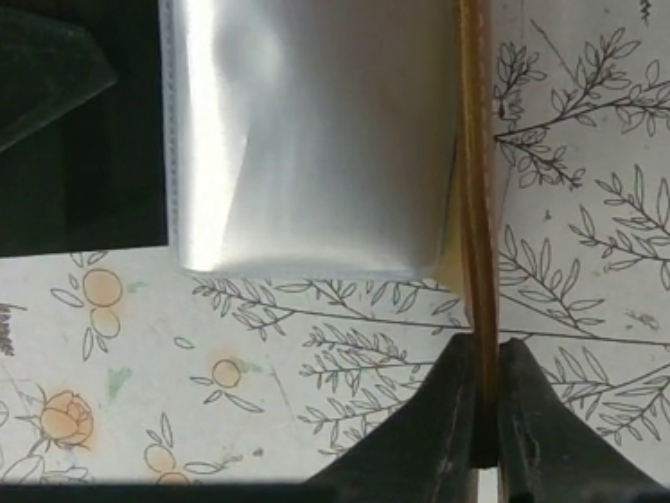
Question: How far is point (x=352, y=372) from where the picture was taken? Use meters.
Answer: 0.202 m

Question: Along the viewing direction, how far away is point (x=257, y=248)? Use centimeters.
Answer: 16.8 cm

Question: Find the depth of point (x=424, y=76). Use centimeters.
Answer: 15.5 cm

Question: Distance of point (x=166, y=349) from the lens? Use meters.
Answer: 0.225 m

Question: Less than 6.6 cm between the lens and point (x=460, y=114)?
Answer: no

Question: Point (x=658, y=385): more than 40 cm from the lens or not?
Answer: no

